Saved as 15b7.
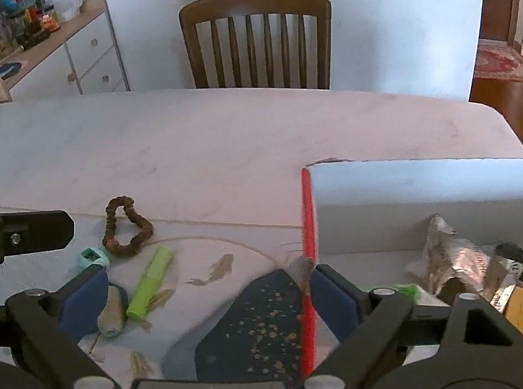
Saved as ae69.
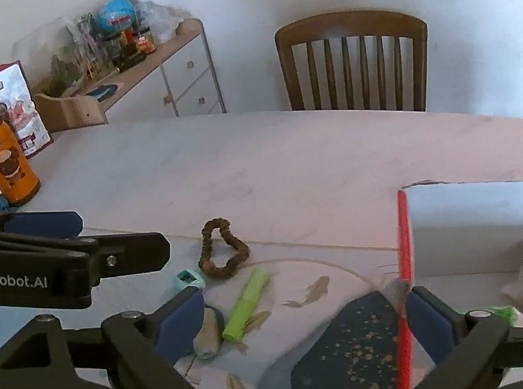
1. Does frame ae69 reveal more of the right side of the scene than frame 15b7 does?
no
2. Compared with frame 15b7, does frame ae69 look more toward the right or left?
left
